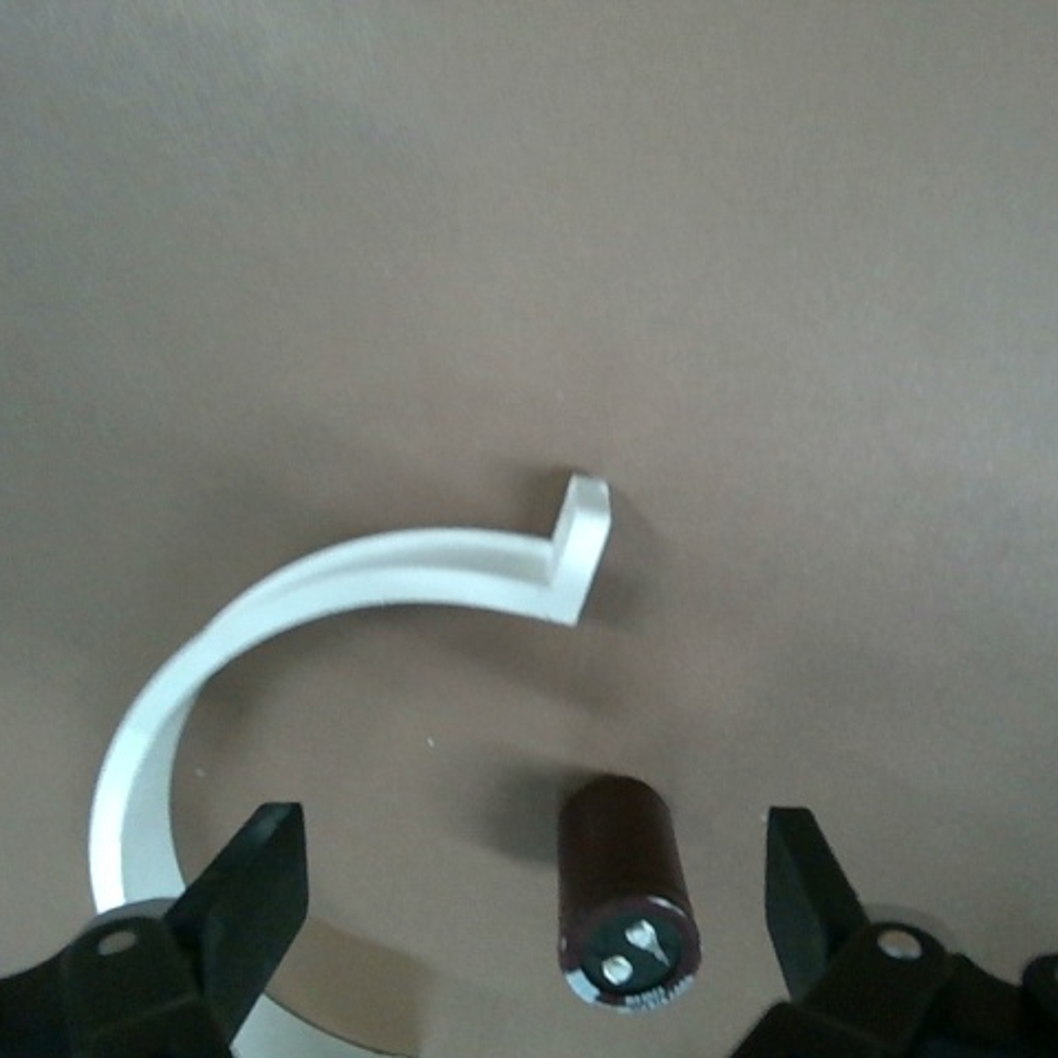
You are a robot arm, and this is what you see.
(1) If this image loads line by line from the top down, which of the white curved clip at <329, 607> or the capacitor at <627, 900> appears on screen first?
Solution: the white curved clip
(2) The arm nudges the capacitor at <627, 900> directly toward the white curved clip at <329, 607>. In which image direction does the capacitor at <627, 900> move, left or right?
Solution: left
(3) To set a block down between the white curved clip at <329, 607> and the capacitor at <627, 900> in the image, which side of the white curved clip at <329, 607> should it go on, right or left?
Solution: right
